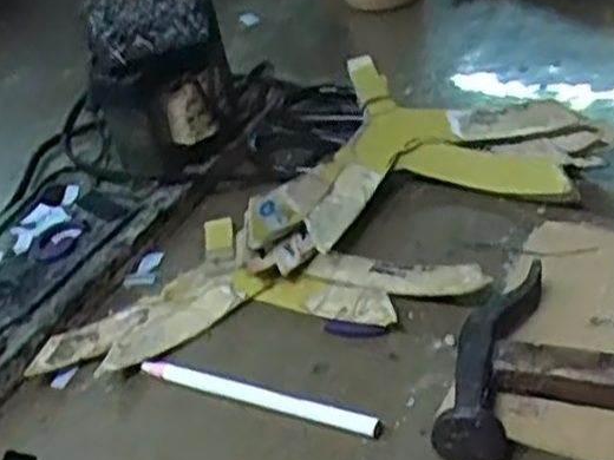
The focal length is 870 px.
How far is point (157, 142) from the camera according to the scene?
0.581 meters

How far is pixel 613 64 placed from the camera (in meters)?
0.683

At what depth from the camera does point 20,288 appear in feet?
1.746

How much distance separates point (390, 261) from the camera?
51.3 centimetres

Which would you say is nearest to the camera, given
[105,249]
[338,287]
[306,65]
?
[338,287]

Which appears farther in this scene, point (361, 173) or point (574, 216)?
point (361, 173)

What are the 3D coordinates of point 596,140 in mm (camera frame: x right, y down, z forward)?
(179, -55, 528)

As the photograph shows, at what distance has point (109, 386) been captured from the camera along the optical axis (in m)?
0.473

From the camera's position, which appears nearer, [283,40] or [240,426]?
[240,426]

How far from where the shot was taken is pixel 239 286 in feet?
1.682

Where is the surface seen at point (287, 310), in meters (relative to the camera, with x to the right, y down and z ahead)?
(-0.011, 0.045, 0.493)

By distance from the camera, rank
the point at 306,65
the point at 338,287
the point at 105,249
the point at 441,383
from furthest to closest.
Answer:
the point at 306,65, the point at 105,249, the point at 338,287, the point at 441,383

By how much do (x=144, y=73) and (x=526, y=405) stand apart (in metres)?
0.315

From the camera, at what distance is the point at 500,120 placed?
0.564 metres

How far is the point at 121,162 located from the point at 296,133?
0.398ft

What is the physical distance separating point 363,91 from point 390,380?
233 millimetres

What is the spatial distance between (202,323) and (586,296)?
8.38 inches

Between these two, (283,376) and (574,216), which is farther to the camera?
(574,216)

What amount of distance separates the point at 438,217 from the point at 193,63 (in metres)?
0.187

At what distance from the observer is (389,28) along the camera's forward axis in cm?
80.9

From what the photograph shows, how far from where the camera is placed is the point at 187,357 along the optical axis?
0.473 meters

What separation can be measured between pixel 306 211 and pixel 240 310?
73 mm

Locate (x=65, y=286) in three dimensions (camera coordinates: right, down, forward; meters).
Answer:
(-0.140, 0.033, 0.526)
